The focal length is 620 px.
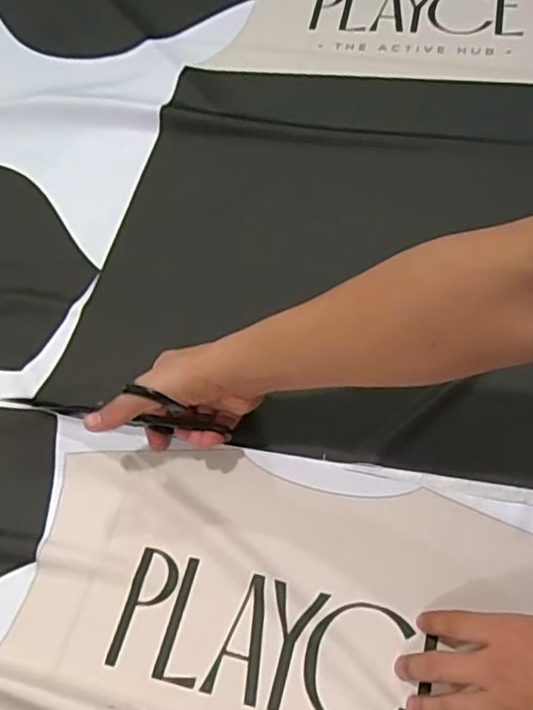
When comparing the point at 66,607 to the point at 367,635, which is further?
the point at 66,607

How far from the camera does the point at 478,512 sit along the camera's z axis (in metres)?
0.496

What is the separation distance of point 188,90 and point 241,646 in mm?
633

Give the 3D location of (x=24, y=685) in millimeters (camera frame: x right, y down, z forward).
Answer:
(-177, 250, 503)

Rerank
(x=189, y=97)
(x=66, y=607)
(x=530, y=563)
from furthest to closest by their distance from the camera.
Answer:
(x=189, y=97)
(x=66, y=607)
(x=530, y=563)

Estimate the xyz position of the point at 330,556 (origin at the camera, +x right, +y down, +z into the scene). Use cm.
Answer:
(5.6, 16.4, 50.4)

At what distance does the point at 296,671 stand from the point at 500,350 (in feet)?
0.955

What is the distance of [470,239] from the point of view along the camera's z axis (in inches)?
14.08

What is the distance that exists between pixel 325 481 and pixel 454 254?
0.249 metres

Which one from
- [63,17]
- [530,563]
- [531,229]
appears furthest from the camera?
[63,17]

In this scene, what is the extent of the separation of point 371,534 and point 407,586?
0.049 metres

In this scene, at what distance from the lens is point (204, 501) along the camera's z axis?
0.546m

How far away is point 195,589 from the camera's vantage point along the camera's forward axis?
51.9cm

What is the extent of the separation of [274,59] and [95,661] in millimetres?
682

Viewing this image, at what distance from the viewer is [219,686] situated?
1.577ft

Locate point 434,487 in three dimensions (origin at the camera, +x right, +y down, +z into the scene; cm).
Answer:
(14.5, 11.2, 51.1)

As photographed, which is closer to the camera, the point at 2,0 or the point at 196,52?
the point at 196,52

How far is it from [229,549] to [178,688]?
10.5 centimetres

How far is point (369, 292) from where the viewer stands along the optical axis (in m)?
0.395

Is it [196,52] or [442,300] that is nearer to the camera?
[442,300]

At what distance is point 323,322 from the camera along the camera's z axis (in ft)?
1.375

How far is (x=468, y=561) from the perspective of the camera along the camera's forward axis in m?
0.483

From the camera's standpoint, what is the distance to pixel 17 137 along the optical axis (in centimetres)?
79.4
